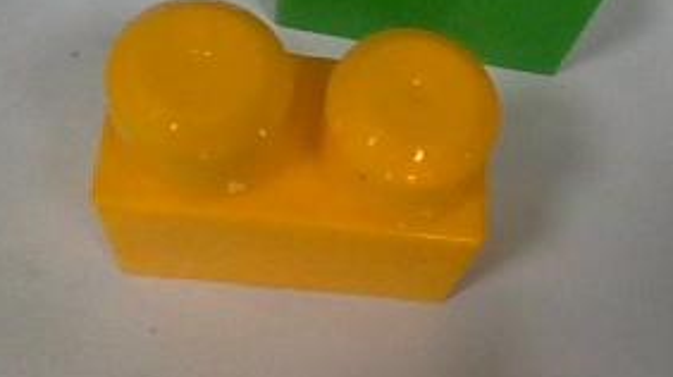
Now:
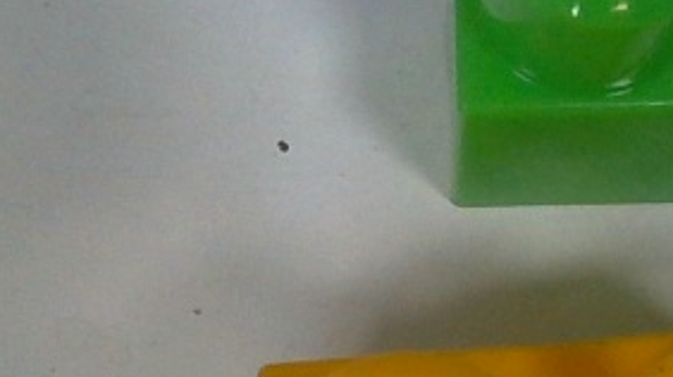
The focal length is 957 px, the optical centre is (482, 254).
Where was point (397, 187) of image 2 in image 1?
[237, 4]
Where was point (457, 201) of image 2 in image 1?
[277, 20]
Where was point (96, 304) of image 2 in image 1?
[1, 34]
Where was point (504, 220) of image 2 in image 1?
[309, 41]
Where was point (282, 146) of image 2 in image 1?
out of view
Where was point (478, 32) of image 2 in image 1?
out of view
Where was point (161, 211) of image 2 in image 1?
out of view
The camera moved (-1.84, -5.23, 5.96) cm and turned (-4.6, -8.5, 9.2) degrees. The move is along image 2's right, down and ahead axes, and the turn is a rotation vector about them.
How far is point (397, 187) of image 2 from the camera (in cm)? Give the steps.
Match in image 1: (237, 4)
Lens distortion: small
With the camera's turn undone = (237, 4) rotated by (4.6, 8.5, -9.2) degrees = (337, -40)
Parallax in y = -40 − 187 = -227 px
Pixels from centre = -40 − 254 = -294 px
Depth = (focal length × move down − pixels from centre × move ahead) / parallax = (957 × (-5.23) − (-294) × 5.96) / (-227) = (-5005.11 − (-1752.24)) / (-227) = -3252.87 / (-227) = 14.3 cm
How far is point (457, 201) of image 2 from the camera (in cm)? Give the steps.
Match in image 1: (277, 20)
Lens distortion: small
With the camera's turn undone = (277, 20) rotated by (4.6, 8.5, -9.2) degrees = (378, -32)
Parallax in y = -32 − 201 = -233 px
Pixels from centre = -32 − 254 = -286 px
Depth = (focal length × move down − pixels from centre × move ahead) / parallax = (957 × (-5.23) − (-286) × 5.96) / (-233) = (-5005.11 − (-1704.56)) / (-233) = -3300.55 / (-233) = 14.2 cm
